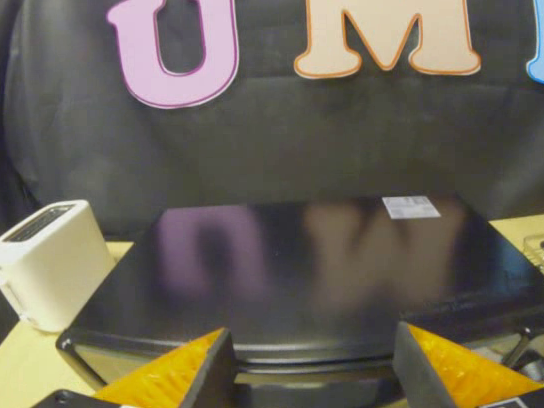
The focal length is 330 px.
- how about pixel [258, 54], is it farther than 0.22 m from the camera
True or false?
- True.
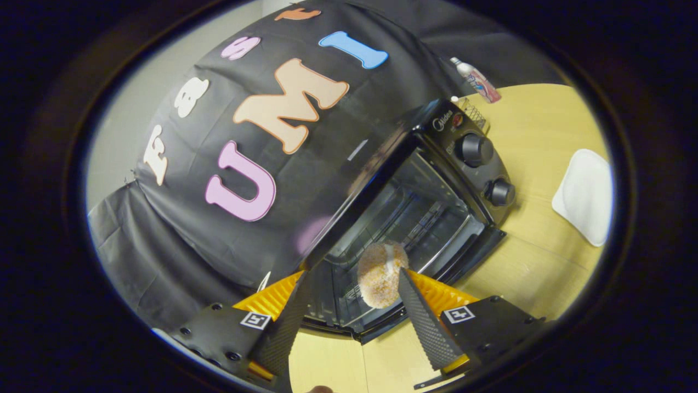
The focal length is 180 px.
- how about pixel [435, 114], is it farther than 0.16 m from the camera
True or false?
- False.
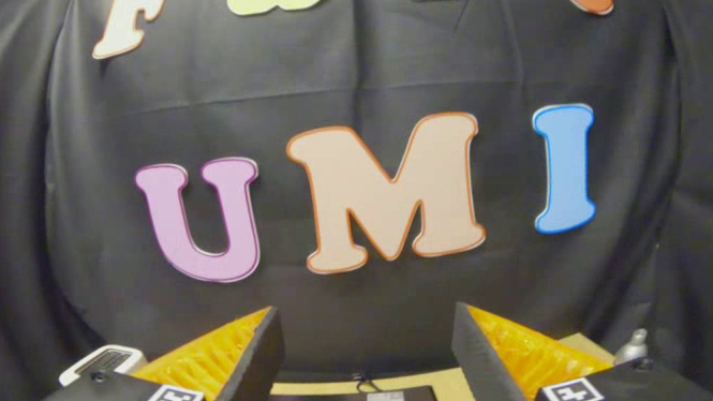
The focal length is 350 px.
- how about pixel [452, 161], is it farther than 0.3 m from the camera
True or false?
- True.
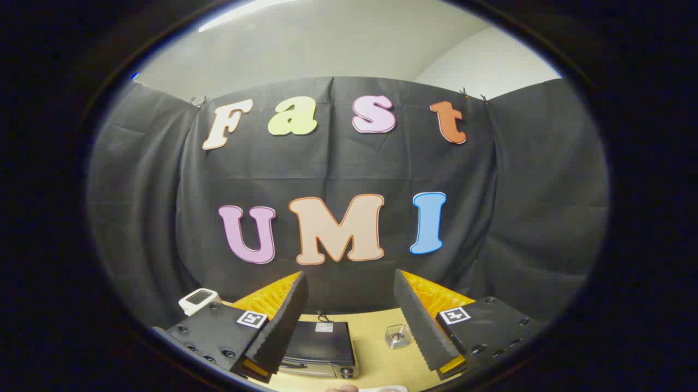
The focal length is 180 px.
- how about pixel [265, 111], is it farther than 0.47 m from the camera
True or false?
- True.
